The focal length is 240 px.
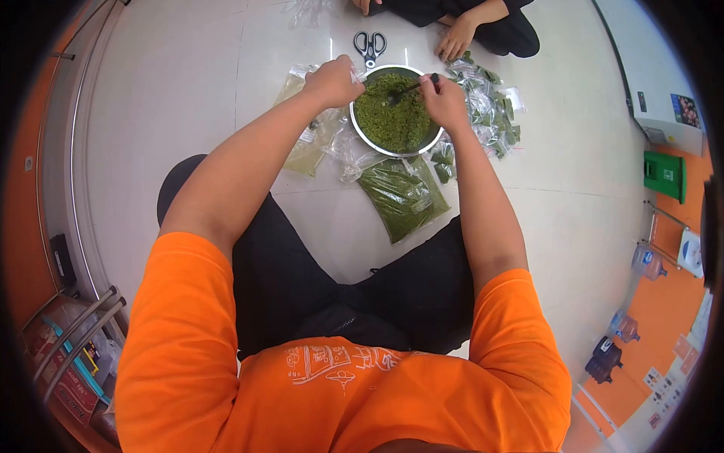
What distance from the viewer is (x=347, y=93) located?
0.34 meters

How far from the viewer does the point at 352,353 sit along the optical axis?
24.2cm

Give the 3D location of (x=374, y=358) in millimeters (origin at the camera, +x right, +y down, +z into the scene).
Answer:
(16, 158, 251)

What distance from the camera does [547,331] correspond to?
0.19 metres

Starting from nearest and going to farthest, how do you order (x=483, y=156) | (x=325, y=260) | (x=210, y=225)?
(x=210, y=225) → (x=483, y=156) → (x=325, y=260)

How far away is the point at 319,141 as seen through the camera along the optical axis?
1.789 ft

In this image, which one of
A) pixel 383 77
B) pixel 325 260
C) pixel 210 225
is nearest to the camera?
pixel 210 225

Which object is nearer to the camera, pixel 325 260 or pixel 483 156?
pixel 483 156

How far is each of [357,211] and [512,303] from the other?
45.5cm

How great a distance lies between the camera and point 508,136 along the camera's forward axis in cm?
59.3

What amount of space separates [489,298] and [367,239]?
1.331ft

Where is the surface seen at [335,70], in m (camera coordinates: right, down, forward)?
(-0.043, -0.255, 0.319)

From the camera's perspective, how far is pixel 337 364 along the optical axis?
21.2cm

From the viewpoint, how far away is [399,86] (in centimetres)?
51.5

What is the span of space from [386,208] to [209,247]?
453 mm

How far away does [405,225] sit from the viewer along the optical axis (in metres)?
0.60

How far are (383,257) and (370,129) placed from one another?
343 millimetres

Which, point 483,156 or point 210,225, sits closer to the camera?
point 210,225

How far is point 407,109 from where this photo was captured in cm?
53.5

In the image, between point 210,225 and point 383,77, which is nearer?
point 210,225

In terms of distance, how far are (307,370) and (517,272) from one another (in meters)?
0.29

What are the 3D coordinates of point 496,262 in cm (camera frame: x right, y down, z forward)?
(19.8, 5.1, 30.2)

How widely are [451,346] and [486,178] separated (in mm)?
337
